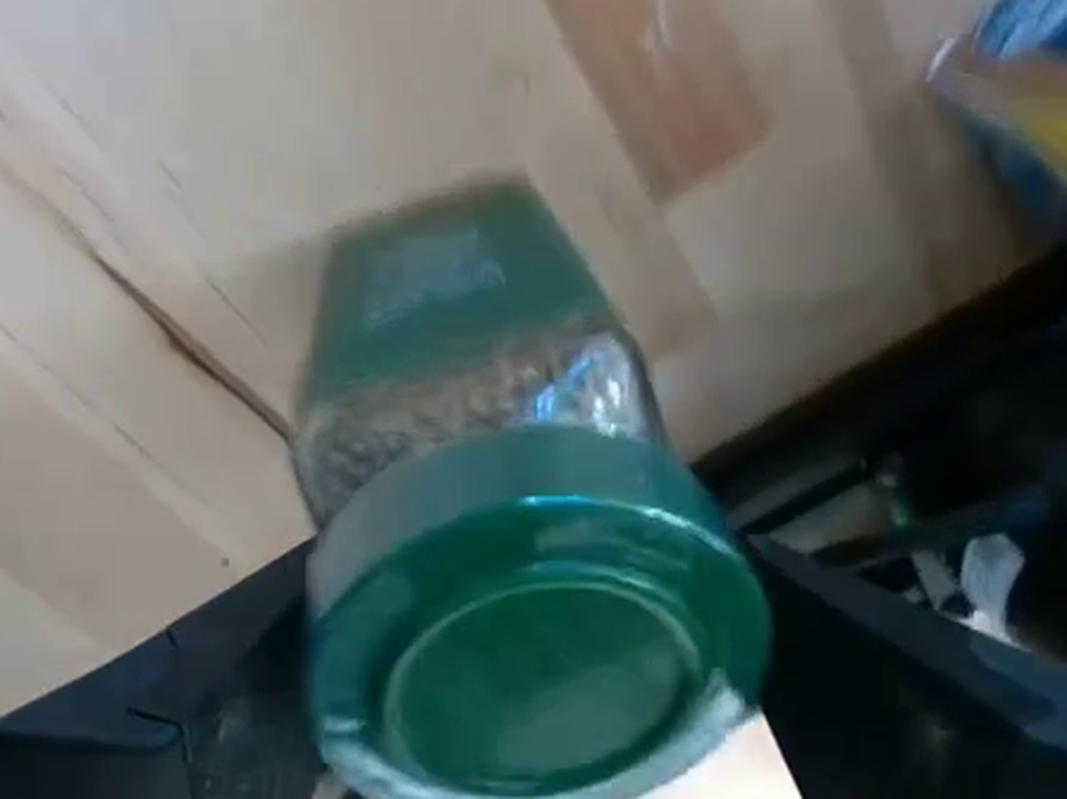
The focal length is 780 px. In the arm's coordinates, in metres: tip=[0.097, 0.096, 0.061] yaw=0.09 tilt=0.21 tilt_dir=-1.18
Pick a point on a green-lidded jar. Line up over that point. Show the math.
Green-lidded jar: at (495, 573)
Going straight down, the gripper lands at: (548, 562)
Offset right in the image ≈ -0.010 m
Offset up in the image ≈ 0.026 m
Image right, in the arm's axes = (cos(yaw), sin(yaw)) = (cos(0.09), sin(0.09)) = (0.996, 0.090)
Image up, in the arm's axes = (-sin(yaw), cos(yaw)) = (-0.090, 0.996)
Move = offset right × image right + offset up × image up = -0.010 × (0.996, 0.090) + 0.026 × (-0.090, 0.996) = (-0.012, 0.025) m
Target = tip + move = (0.097, 0.096) + (-0.012, 0.025) = (0.085, 0.121) m
Distance to move = √((-0.012)² + 0.025²) = 0.028 m
Lined up before moving (within 0.02 m)? 0.028 ≥ 0.02, so no
